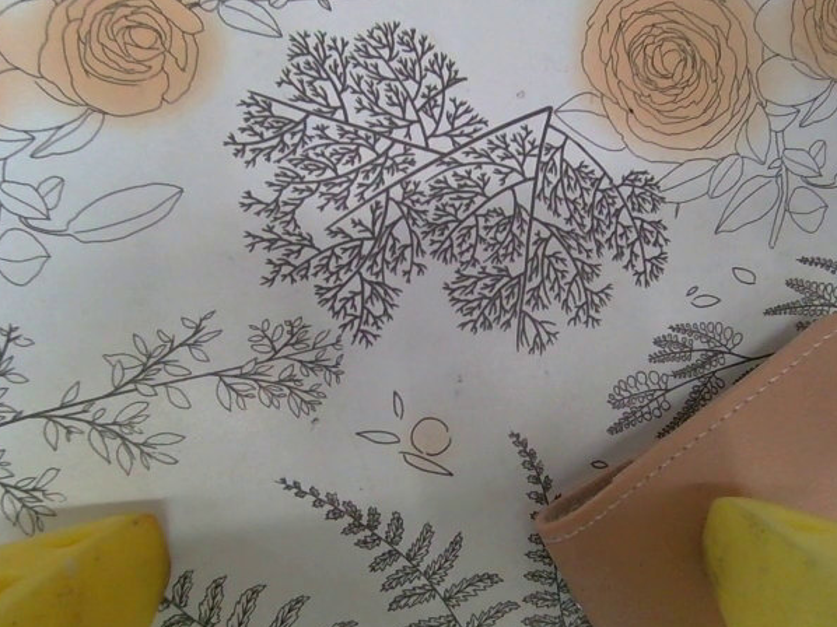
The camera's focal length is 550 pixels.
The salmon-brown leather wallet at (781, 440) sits 66 mm from the gripper's fingertips.
